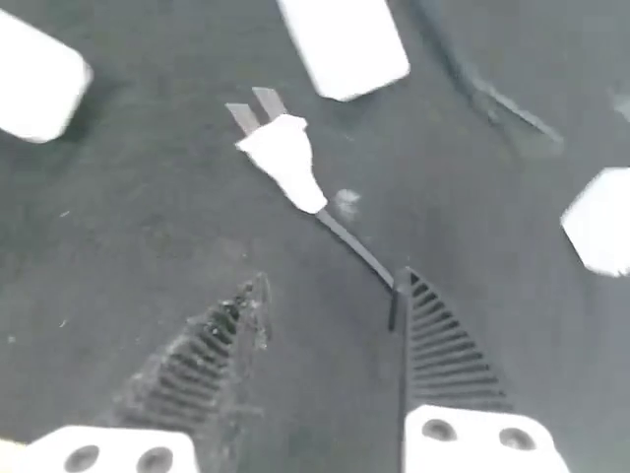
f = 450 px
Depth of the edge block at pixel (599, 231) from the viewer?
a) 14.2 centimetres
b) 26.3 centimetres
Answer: b
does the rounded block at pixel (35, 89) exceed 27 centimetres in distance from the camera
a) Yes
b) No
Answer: b
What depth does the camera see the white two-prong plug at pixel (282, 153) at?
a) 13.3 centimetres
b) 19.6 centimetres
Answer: b
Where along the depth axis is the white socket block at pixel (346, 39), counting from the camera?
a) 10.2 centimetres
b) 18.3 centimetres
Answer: b
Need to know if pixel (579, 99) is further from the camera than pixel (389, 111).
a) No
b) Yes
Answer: b
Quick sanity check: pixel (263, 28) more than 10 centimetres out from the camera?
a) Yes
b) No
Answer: a
